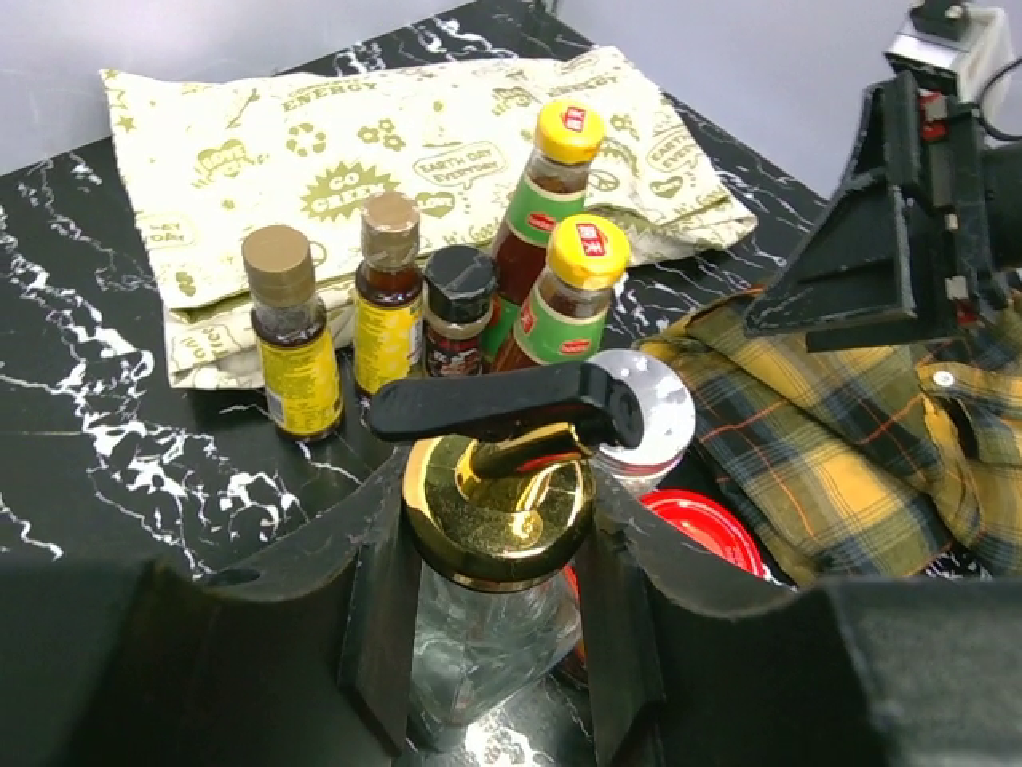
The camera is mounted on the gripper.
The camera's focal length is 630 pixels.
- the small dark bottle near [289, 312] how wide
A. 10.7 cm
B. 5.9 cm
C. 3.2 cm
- C
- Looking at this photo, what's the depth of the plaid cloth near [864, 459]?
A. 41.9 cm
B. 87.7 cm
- A
